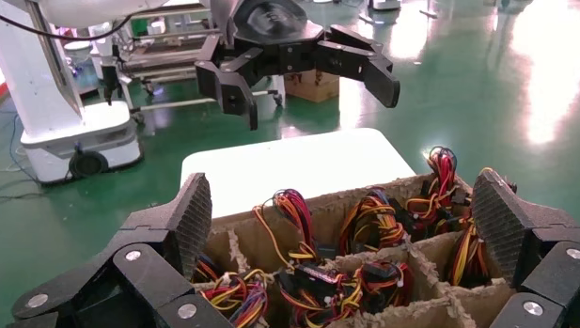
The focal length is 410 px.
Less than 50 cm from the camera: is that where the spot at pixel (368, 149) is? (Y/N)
N

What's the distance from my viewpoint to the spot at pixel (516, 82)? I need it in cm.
317.0 cm

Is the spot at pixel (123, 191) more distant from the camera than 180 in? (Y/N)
N

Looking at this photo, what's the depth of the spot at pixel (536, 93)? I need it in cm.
298.7 cm

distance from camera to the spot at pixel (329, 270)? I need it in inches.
16.8 in

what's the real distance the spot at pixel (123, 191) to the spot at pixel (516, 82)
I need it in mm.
2980 mm

